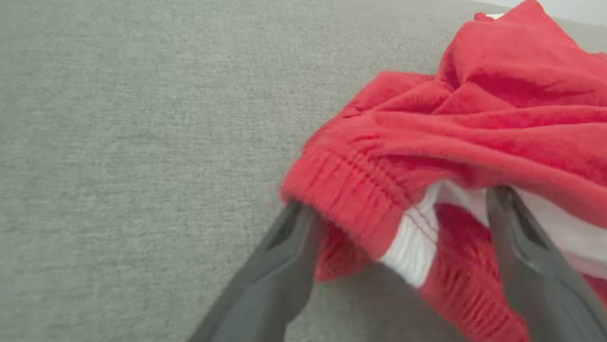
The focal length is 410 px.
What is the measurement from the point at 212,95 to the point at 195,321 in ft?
0.352

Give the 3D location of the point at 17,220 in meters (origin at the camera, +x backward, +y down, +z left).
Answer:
(-0.147, 0.016, 0.091)

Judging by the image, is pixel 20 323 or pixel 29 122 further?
pixel 29 122

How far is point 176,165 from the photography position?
6.67 inches

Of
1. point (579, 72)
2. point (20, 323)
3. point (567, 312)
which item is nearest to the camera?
point (567, 312)

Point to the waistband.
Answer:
(357, 191)

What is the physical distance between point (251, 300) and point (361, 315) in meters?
0.074

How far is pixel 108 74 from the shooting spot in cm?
20.1

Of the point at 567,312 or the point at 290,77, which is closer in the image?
the point at 567,312

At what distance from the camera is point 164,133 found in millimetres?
180

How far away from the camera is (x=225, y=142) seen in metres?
0.181

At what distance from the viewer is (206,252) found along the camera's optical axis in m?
0.146

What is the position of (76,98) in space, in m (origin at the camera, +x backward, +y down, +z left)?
(-0.187, -0.030, 0.092)

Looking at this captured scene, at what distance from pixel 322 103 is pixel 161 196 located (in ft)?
0.296

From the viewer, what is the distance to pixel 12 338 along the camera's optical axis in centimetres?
12.4

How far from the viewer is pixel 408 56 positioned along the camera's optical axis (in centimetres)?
26.4

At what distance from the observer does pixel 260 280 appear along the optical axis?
0.262 ft
